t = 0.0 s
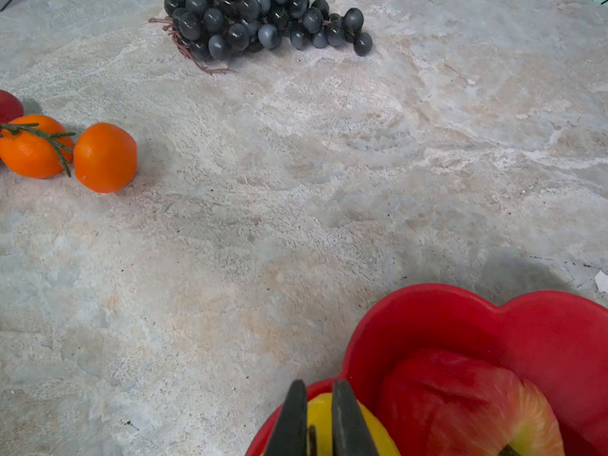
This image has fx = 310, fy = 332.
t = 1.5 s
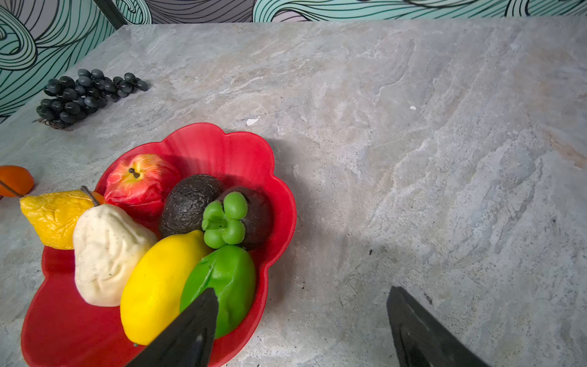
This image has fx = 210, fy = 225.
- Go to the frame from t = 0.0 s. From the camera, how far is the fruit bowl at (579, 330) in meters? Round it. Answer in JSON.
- {"value_m": 0.15}
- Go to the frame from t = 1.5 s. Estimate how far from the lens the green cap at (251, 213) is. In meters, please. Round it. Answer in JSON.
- {"value_m": 0.18}
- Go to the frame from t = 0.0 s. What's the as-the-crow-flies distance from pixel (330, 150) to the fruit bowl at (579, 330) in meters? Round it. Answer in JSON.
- {"value_m": 0.19}
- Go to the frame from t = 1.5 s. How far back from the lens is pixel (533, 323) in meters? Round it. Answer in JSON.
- {"value_m": 0.17}
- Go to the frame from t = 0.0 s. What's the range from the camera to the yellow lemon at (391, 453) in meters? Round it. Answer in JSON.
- {"value_m": 0.10}
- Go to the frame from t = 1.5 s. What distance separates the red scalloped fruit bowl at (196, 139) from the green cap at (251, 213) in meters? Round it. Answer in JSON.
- {"value_m": 0.15}
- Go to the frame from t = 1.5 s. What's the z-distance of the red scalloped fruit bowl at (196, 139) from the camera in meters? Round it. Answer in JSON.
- {"value_m": 0.27}
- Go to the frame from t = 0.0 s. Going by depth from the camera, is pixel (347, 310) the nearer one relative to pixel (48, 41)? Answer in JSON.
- {"value": true}
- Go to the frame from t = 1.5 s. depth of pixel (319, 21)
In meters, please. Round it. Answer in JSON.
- {"value_m": 0.47}
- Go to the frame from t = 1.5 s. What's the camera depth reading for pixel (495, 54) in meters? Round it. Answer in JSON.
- {"value_m": 0.34}
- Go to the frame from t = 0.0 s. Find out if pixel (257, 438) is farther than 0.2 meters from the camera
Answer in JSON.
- {"value": false}
